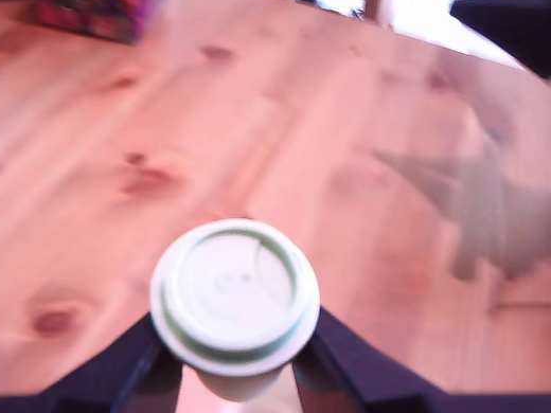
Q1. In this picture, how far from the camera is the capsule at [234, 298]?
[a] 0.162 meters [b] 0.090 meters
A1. b

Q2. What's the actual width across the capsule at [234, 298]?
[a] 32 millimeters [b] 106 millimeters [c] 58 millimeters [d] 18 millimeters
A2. a

